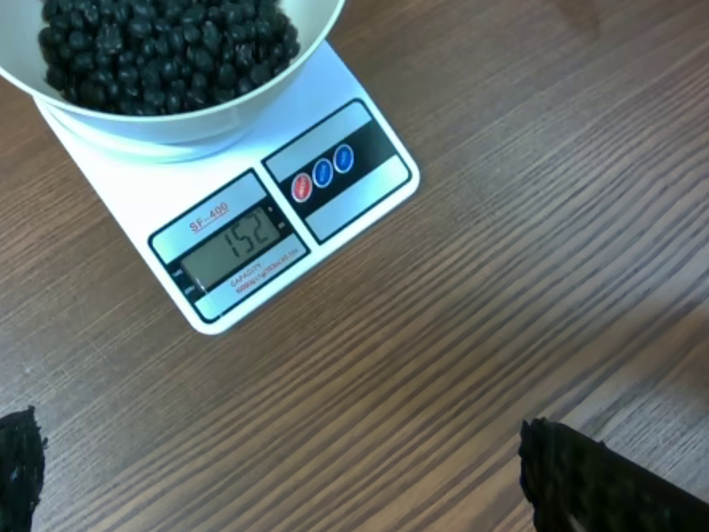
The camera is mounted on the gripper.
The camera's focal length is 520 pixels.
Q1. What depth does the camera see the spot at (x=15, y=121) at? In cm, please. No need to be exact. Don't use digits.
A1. Twenty-seven centimetres

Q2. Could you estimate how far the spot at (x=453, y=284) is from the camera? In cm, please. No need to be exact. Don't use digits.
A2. Thirty-one centimetres

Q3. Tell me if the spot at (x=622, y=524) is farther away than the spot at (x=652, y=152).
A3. No

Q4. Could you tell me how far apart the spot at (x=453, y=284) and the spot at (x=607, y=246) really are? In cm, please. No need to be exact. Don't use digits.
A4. Ten centimetres

